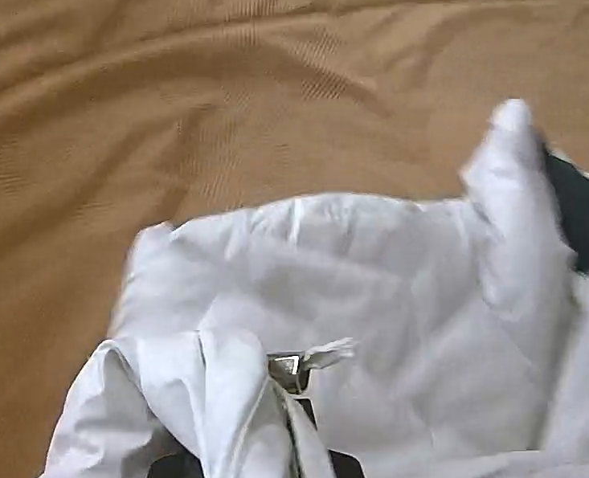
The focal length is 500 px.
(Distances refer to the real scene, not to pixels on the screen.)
Question: What is the distance between point (335, 123) and point (247, 23), measured point to point? Tell me briefly.
Answer: Around 8.5cm, point to point.

Question: depth from camera for point (47, 121)
Tell me briefly.
Answer: Around 22.6cm.

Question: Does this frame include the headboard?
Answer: No.

Question: is there a tan bedspread here
Answer: Yes.

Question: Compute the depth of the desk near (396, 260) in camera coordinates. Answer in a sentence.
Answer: I don't see the desk anywhere in the frame.

